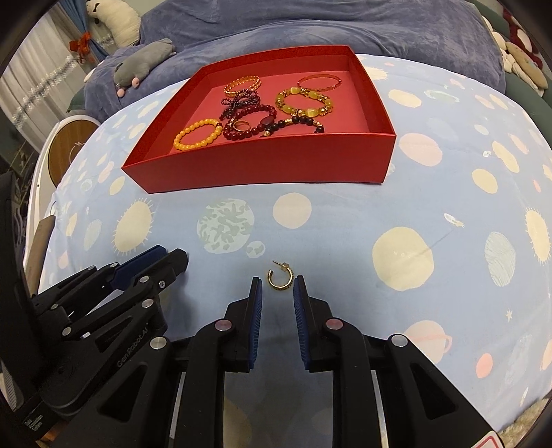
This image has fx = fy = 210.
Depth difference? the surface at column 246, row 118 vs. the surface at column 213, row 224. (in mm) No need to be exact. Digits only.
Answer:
61
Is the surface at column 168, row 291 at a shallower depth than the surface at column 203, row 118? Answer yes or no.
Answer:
Yes.
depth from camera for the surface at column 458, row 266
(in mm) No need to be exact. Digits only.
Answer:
112
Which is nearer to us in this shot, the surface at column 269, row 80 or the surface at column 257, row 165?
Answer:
surface at column 257, row 165
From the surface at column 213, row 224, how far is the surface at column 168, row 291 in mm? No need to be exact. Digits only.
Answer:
67
